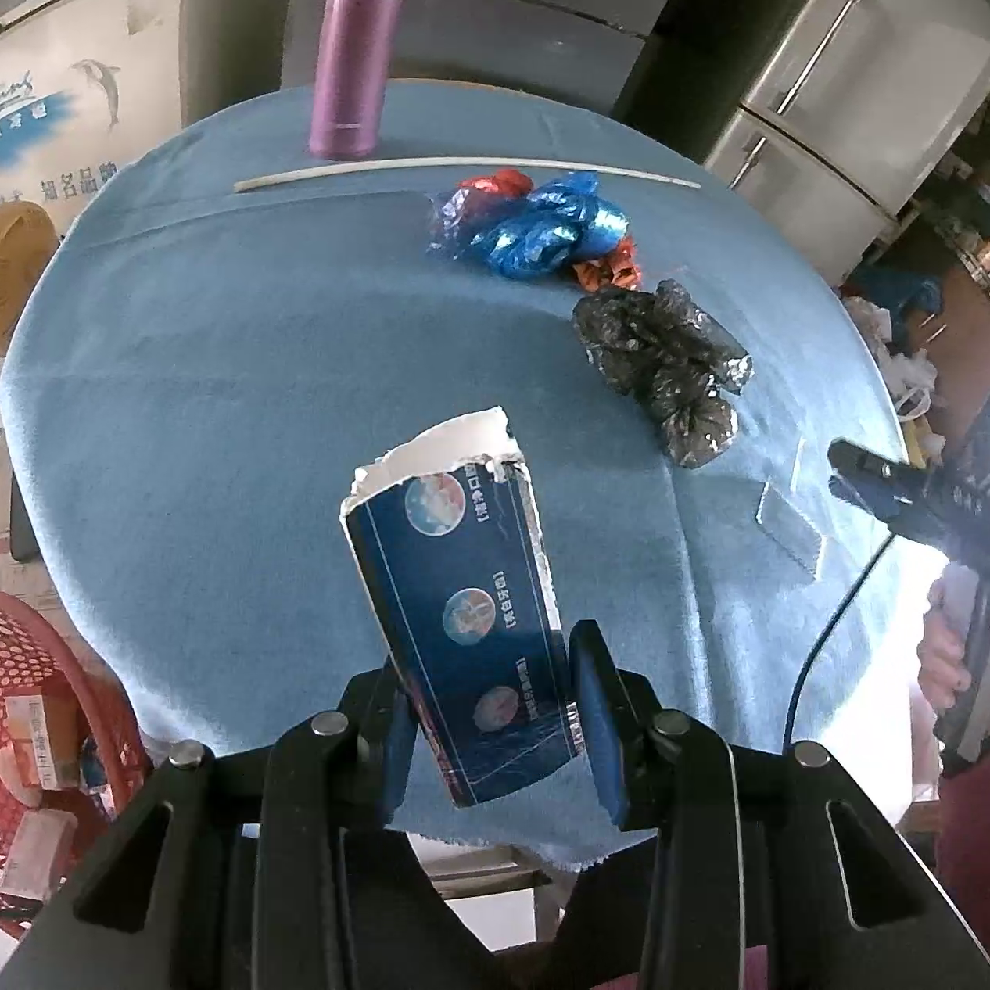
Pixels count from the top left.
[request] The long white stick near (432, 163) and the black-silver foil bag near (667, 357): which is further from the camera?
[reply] The long white stick.
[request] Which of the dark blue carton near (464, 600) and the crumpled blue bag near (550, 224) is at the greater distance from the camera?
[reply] The crumpled blue bag.
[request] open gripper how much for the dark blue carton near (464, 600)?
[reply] ~3.6 cm.
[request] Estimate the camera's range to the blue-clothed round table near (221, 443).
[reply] ~19.7 cm.
